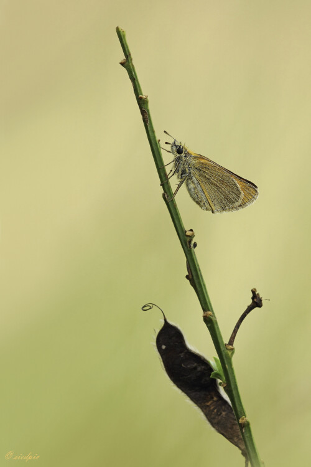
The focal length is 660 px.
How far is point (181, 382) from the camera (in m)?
0.103
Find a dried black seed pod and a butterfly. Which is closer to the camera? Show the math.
Dried black seed pod: pixel (197, 382), depth: about 10.2 cm
Butterfly: pixel (209, 181), depth: about 12.9 cm
Comparison: 10.2 < 12.9
Closer to the camera: dried black seed pod
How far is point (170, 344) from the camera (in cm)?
10.5
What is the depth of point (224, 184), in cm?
12.9
